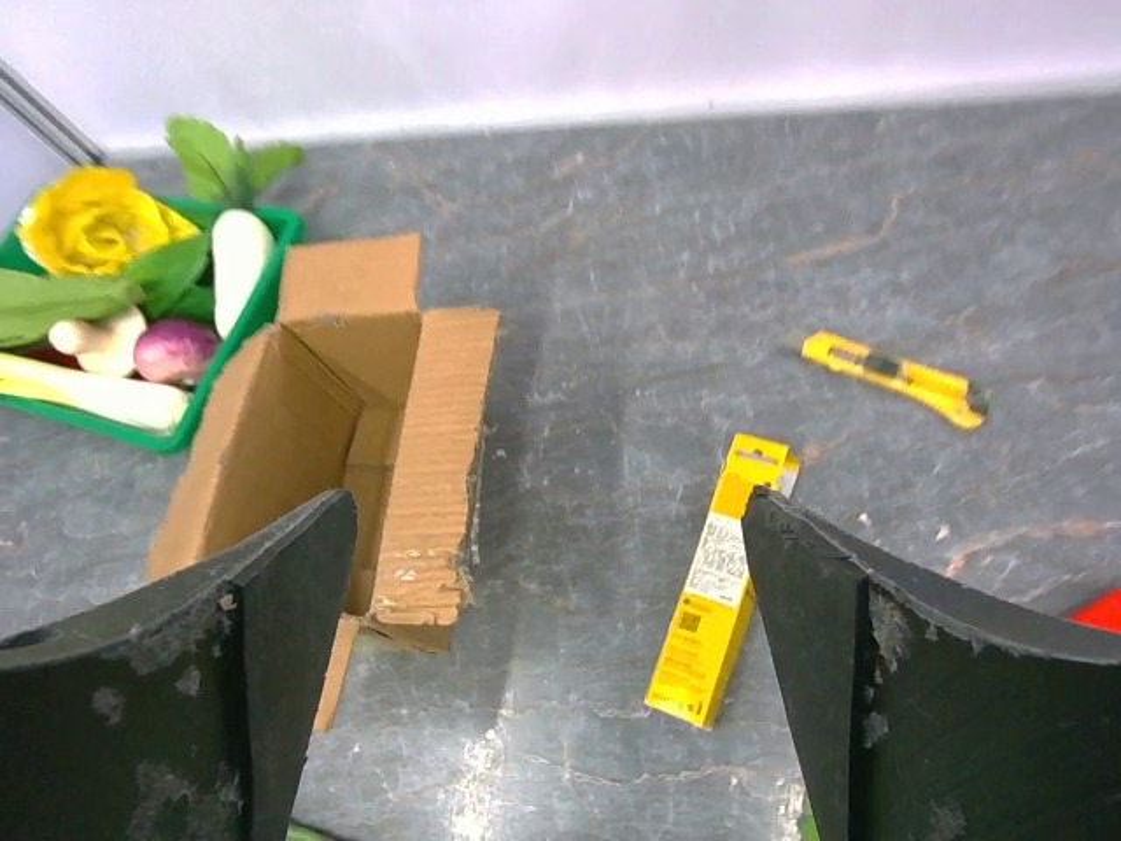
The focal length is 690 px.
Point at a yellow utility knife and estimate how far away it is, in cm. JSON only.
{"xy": [951, 395], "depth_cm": 46.8}
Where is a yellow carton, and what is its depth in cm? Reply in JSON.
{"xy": [713, 612], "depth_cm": 42.0}
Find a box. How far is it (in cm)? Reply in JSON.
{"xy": [356, 395], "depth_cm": 56.2}
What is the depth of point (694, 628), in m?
0.420
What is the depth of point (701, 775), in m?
0.416
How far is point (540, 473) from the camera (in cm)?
52.7
